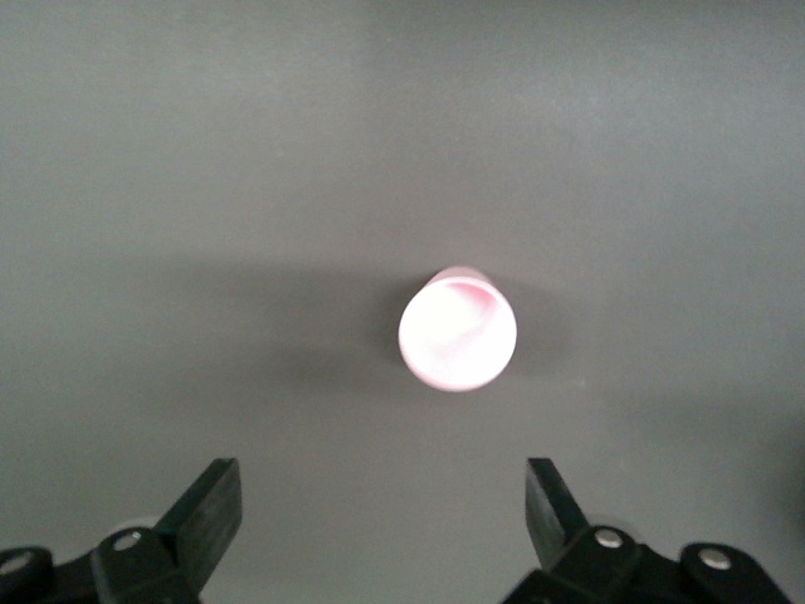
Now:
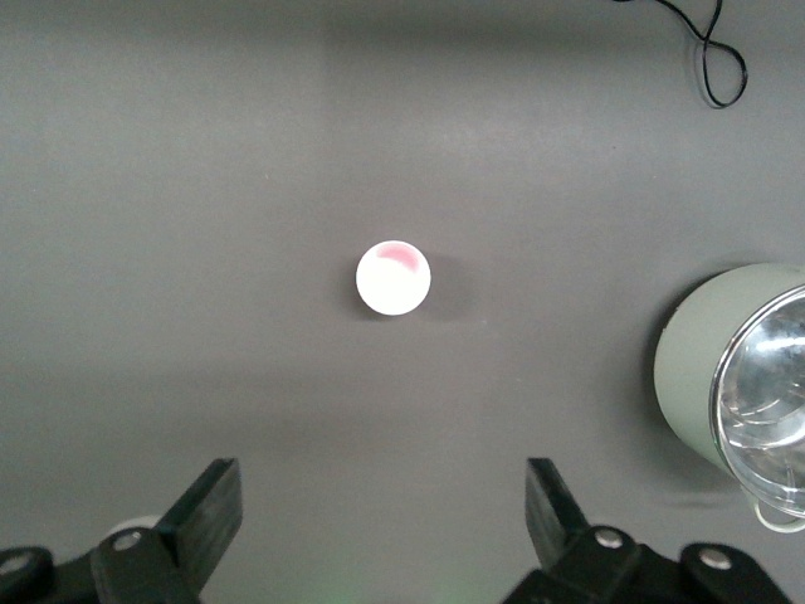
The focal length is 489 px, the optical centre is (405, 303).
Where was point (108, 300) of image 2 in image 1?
[71, 310]
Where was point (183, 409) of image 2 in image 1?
[168, 453]
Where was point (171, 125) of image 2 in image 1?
[145, 70]
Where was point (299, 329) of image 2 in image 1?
[319, 369]
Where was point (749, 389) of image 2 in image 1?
out of view
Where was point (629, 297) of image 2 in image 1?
out of view
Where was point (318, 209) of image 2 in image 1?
[352, 205]
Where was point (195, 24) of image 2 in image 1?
out of view
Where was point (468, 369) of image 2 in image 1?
[550, 442]
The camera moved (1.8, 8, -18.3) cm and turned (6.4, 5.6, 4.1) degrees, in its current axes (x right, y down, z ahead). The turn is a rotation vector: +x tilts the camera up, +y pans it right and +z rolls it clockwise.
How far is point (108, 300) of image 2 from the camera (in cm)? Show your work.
Same point in image 1: (71, 310)
Lens distortion: small
With the camera's turn undone = (71, 310) rotated by (-6.4, -5.6, -4.1) degrees = (-5, 396)
Shift in x = -5 - 108 = -113 px
Pixels from centre = -5 - 405 = -410 px
Depth = (focal length * move right - pixels from centre * move ahead) / shift = (489 * 1.8 - (-410) * (-18.3)) / (-113) = (880.2 - 7503) / (-113) = -6622.8 / (-113) = 58.6 cm
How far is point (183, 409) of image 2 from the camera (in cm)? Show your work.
Same point in image 1: (168, 453)
Lens distortion: small
With the camera's turn undone = (168, 453) rotated by (-6.4, -5.6, -4.1) degrees = (108, 546)
Shift in y = 546 - 409 = 137 px
Pixels from centre = 546 - 303 = 243 px
Depth = (focal length * move down - pixels from centre * move ahead) / shift = (489 * 8 - 243 * (-18.3)) / 137 = (3912 - (-4446.9)) / 137 = 8358.9 / 137 = 61.0 cm
